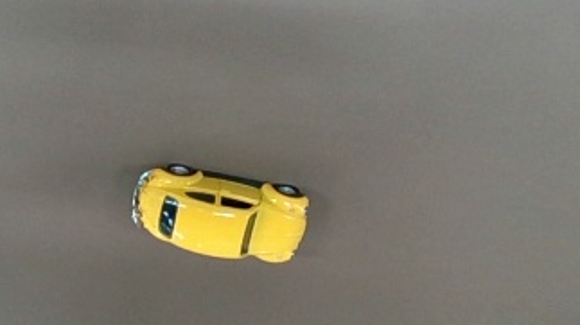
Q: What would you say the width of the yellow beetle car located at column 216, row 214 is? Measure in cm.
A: 5.1
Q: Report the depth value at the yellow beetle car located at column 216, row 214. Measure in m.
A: 0.413
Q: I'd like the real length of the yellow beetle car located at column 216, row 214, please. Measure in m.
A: 0.109
